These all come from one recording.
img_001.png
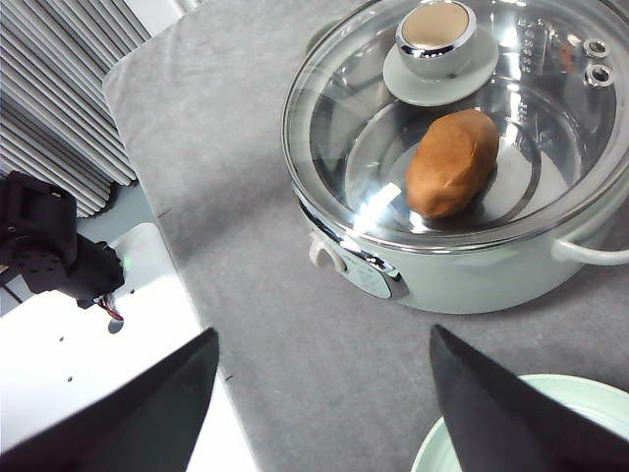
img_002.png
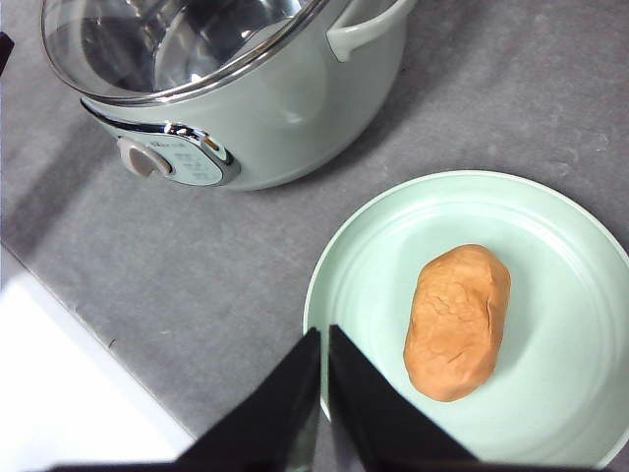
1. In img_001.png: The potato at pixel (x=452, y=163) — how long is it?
90 mm
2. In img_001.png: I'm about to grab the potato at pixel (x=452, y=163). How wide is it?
62 mm
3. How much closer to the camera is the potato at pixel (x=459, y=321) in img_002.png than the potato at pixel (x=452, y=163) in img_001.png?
86 mm
